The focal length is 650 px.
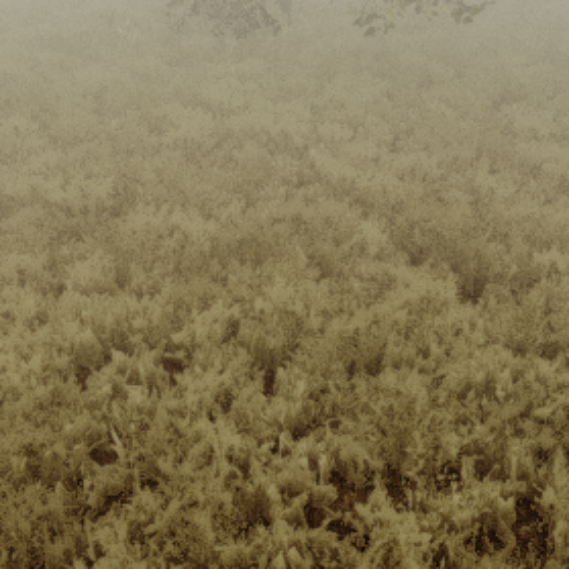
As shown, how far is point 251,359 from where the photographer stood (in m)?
4.87

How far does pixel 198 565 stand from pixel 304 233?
153 inches

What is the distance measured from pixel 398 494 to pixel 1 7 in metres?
16.1

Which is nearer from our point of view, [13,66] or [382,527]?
[382,527]

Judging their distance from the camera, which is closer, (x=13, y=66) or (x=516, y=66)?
(x=13, y=66)

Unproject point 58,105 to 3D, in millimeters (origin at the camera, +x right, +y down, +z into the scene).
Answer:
(-3200, -2581, 9167)

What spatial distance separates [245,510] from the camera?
4287mm

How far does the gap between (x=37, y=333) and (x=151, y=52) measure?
840 centimetres

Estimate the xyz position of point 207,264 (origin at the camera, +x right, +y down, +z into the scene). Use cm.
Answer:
(-70, -21, 604)

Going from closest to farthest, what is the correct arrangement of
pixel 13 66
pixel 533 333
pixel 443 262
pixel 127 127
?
pixel 533 333, pixel 443 262, pixel 127 127, pixel 13 66

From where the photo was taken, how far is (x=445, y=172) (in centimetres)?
845

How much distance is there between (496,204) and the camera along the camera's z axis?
6.84 m

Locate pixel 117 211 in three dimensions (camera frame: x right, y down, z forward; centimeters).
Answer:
(-186, -86, 734)

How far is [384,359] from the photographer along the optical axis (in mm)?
5334

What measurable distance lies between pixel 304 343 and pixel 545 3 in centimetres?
1961

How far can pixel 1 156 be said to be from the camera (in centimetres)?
822

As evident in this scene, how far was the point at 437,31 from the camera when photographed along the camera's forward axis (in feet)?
49.2

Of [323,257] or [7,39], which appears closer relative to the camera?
[323,257]

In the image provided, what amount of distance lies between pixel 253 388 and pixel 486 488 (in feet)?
5.46

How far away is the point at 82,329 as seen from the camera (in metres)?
5.46

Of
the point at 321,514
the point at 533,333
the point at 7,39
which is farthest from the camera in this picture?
the point at 7,39

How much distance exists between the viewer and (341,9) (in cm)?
1772

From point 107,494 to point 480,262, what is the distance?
4.08 meters
